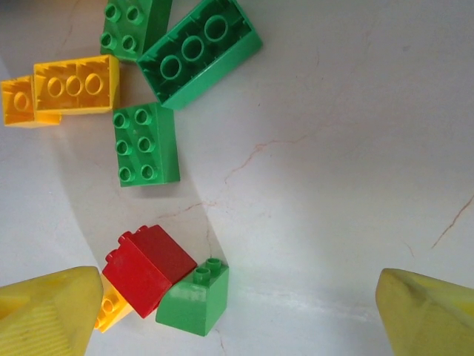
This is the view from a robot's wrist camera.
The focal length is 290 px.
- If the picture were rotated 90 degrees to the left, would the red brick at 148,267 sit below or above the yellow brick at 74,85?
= above
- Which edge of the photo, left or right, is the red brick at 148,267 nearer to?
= left
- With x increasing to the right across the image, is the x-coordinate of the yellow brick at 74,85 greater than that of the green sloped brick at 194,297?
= no
